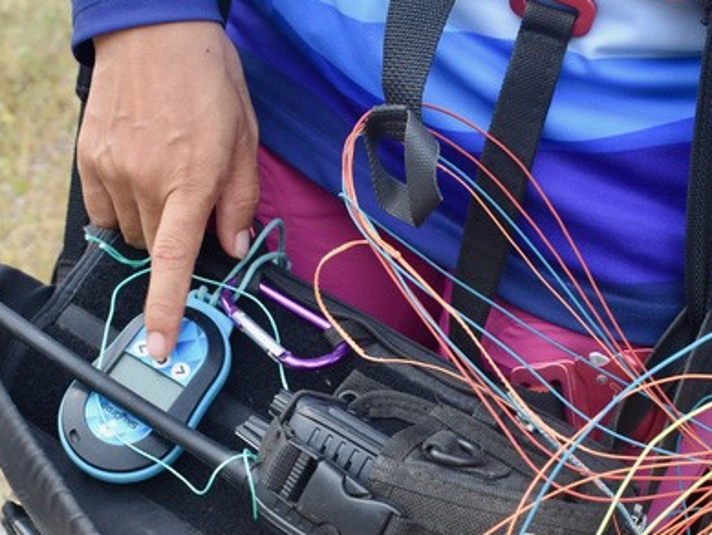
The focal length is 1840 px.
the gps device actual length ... 4.6 inches
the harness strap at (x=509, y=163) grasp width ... 1.0 inches
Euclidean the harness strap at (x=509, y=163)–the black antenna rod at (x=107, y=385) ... 9.8 inches
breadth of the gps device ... 2.6 inches
